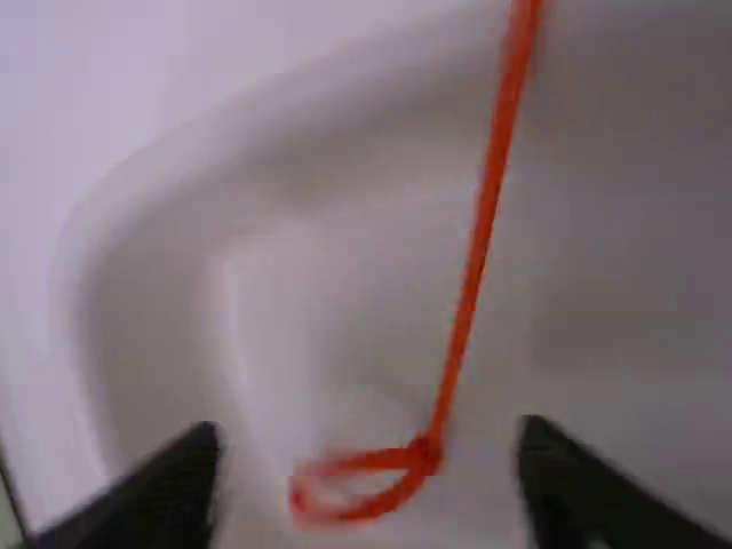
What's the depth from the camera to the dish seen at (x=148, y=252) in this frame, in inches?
4.9 in

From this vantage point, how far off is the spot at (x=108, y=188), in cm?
16.5 cm

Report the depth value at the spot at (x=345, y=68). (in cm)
11.8 cm

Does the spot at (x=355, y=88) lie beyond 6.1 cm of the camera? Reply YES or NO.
YES

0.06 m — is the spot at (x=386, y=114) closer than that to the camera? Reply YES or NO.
NO

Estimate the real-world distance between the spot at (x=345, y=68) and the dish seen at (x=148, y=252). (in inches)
2.9 in

